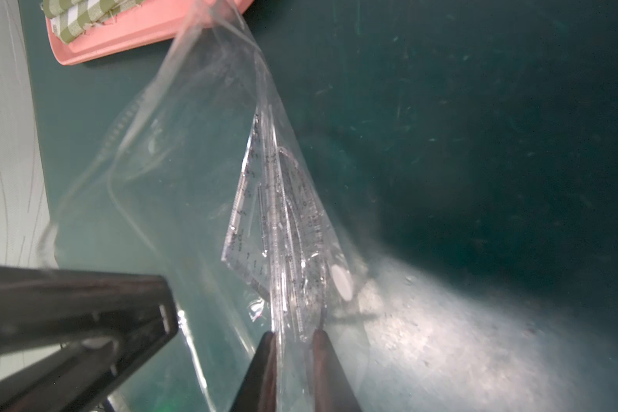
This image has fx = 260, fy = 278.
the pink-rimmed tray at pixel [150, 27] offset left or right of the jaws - Left by 10 centimetres.
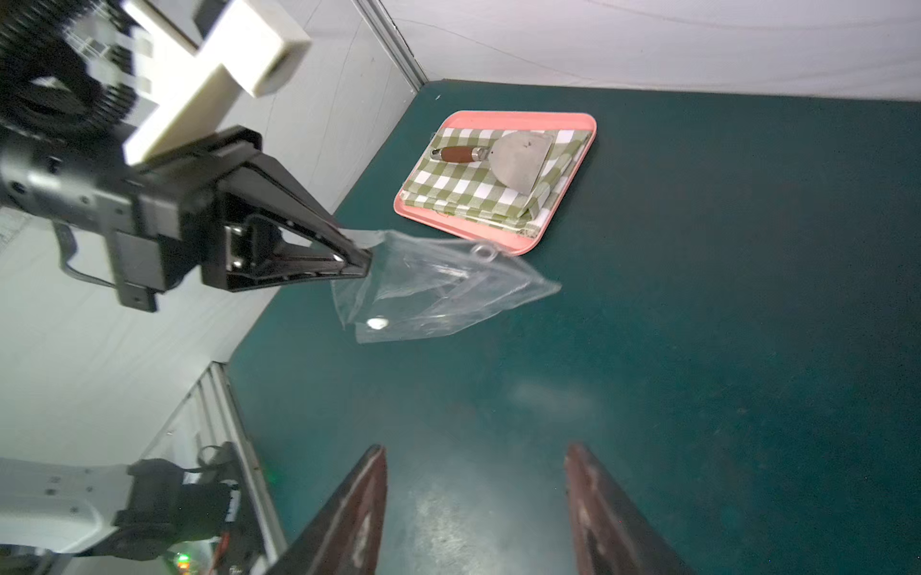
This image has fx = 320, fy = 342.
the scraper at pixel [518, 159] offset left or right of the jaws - Right by 7 centimetres.
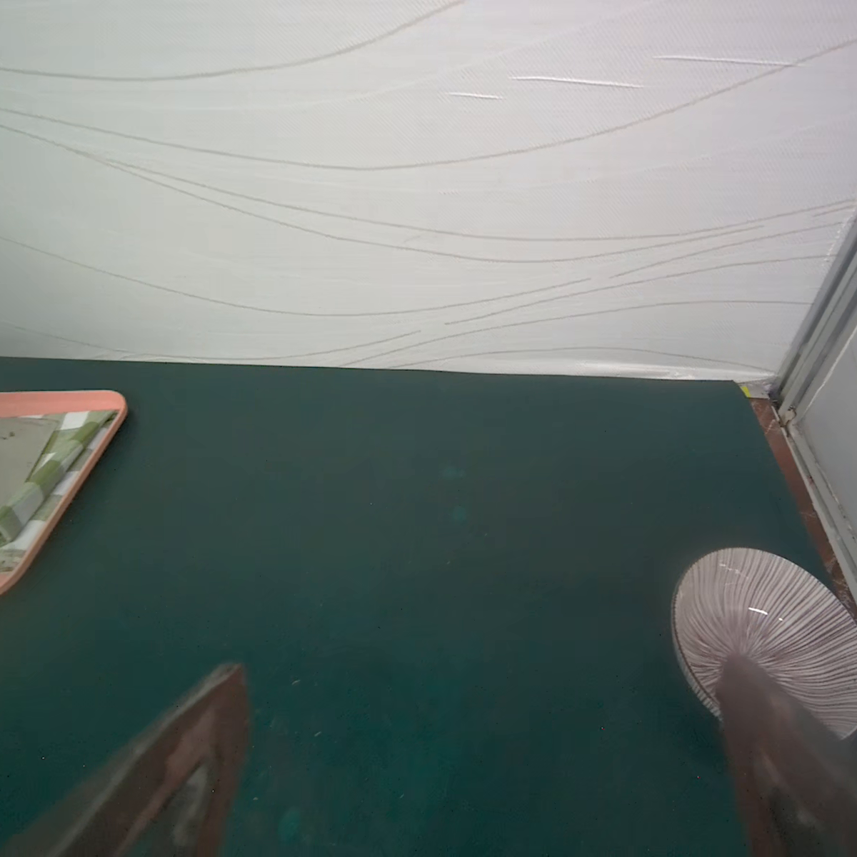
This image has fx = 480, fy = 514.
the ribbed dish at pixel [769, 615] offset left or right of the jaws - Right by 21 centimetres.
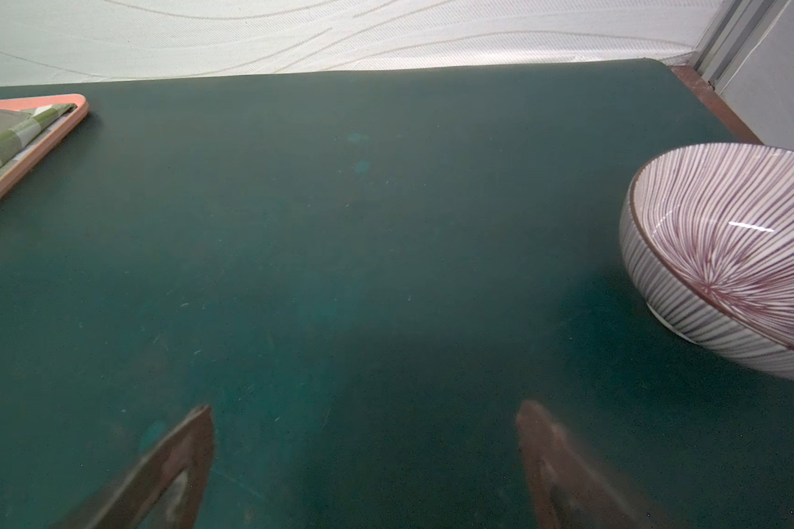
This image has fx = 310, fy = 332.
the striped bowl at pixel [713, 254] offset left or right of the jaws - Right by 20 centimetres.
